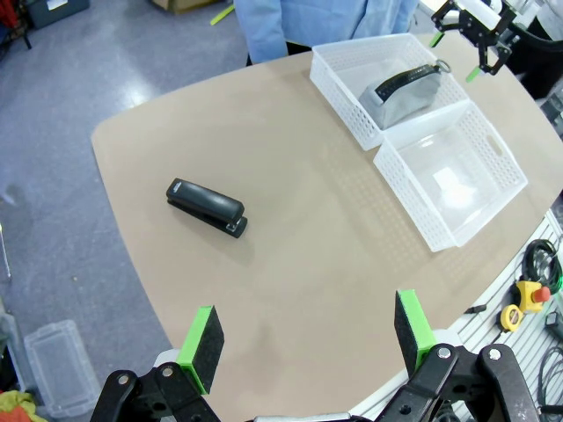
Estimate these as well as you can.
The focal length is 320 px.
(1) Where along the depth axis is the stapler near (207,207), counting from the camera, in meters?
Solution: Depth: 0.406 m.
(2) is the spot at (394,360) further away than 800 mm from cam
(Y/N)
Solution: N.
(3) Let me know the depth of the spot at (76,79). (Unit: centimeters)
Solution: I'd estimate 158.4 cm.
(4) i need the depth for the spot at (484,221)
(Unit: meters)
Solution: It's 0.461 m away.
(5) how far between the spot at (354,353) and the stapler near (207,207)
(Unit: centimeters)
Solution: It's about 29.2 cm.
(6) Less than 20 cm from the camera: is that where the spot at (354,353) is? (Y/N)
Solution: N.
